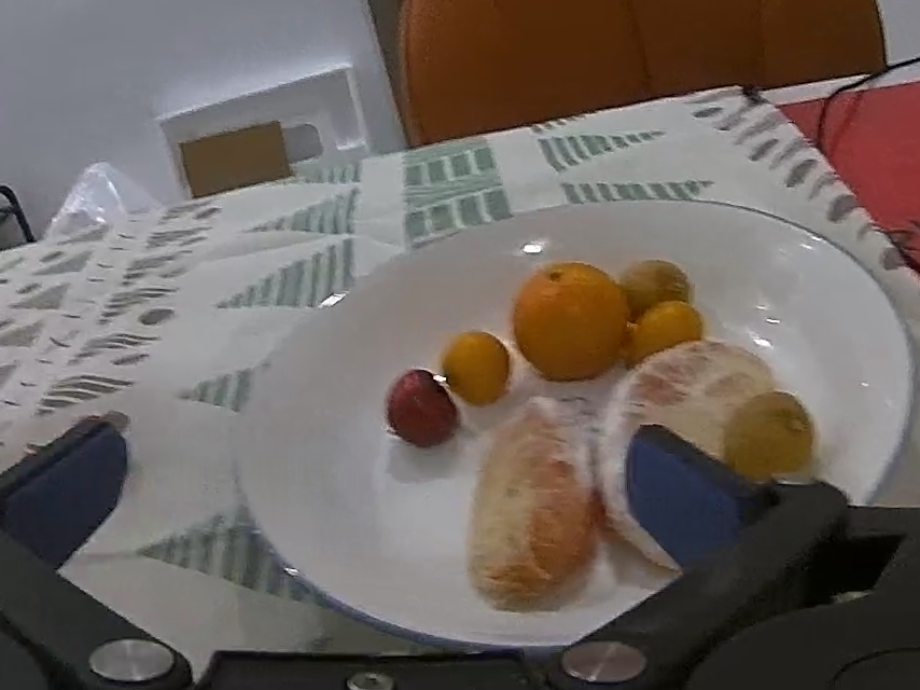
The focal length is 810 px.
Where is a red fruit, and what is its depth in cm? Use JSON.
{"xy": [420, 406], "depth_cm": 26.1}
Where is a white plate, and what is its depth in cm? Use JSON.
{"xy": [838, 280], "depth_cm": 22.9}
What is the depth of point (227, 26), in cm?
172.9
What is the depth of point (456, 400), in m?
0.281
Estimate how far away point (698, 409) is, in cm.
22.1
